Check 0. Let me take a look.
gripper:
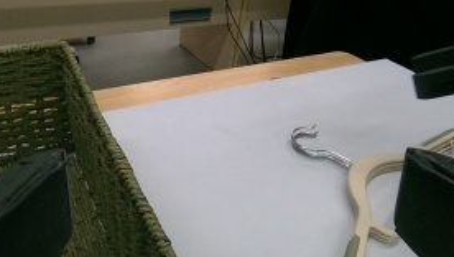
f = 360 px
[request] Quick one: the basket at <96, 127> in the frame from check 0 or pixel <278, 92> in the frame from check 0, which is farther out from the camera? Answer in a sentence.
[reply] Between pixel <278, 92> in the frame from check 0 and the basket at <96, 127> in the frame from check 0, the greater distance from the camera belongs to pixel <278, 92> in the frame from check 0.
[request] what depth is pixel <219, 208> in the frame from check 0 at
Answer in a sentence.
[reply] Pixel <219, 208> in the frame from check 0 sits 33.9 centimeters from the camera.
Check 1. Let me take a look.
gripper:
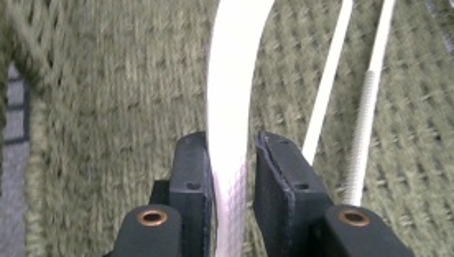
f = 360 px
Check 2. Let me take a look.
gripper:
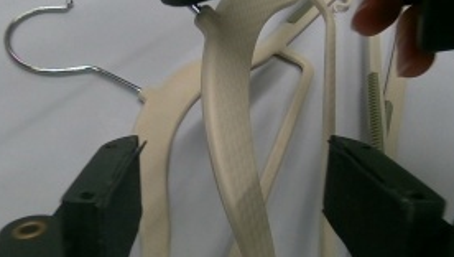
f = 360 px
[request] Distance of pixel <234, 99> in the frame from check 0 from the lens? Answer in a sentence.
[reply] Pixel <234, 99> in the frame from check 0 sits 52.4 centimeters from the camera.
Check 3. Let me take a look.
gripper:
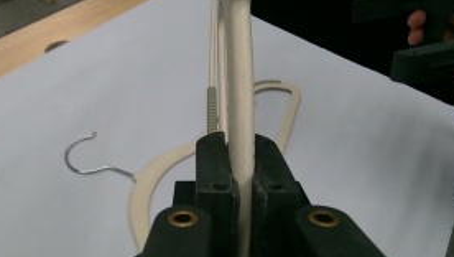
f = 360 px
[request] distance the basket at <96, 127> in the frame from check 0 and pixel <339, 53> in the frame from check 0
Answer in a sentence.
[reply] Going straight from the basket at <96, 127> in the frame from check 0 to pixel <339, 53> in the frame from check 0 covers 66.1 centimeters.
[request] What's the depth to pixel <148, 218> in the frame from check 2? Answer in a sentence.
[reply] The distance from the camera to pixel <148, 218> in the frame from check 2 is 14.0 centimeters.
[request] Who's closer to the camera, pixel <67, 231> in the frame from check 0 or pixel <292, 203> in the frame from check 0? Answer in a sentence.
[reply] The nearer to the camera, of pixel <67, 231> in the frame from check 0 and pixel <292, 203> in the frame from check 0, is pixel <67, 231> in the frame from check 0.
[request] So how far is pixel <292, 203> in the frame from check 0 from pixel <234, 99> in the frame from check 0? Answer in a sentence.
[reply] The vector from pixel <292, 203> in the frame from check 0 to pixel <234, 99> in the frame from check 0 has a length of 20.8 centimeters.
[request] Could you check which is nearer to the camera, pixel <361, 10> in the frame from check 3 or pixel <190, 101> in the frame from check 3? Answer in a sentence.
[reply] Of pixel <361, 10> in the frame from check 3 and pixel <190, 101> in the frame from check 3, the camera is closer to pixel <361, 10> in the frame from check 3.
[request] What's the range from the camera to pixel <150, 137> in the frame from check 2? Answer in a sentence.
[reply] The camera sees pixel <150, 137> in the frame from check 2 at a depth of 16.1 centimeters.
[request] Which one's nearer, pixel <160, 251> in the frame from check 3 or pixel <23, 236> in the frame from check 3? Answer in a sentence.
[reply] Measured from the camera, the closer of pixel <160, 251> in the frame from check 3 and pixel <23, 236> in the frame from check 3 is pixel <160, 251> in the frame from check 3.
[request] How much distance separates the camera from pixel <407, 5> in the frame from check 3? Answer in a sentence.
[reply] From where the picture was taken, pixel <407, 5> in the frame from check 3 is about 31.8 centimeters away.
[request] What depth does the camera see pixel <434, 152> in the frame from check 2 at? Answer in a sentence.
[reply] From the look of it, pixel <434, 152> in the frame from check 2 is 21.0 centimeters from the camera.
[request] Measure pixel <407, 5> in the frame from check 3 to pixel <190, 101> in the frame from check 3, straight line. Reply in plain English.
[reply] Straight-line distance, pixel <407, 5> in the frame from check 3 to pixel <190, 101> in the frame from check 3: 23.6 centimeters.
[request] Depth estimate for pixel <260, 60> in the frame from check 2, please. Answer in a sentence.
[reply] The camera is separated from pixel <260, 60> in the frame from check 2 by 21.1 centimeters.
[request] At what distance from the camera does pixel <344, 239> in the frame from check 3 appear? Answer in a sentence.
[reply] Looking through the camera, pixel <344, 239> in the frame from check 3 is about 6.7 centimeters away.
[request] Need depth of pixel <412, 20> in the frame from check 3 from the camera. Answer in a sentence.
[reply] Pixel <412, 20> in the frame from check 3 lies at roughly 32.0 centimeters from the camera.
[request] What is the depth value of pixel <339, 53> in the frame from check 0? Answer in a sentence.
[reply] Pixel <339, 53> in the frame from check 0 appears at a camera distance of 78.4 centimeters.
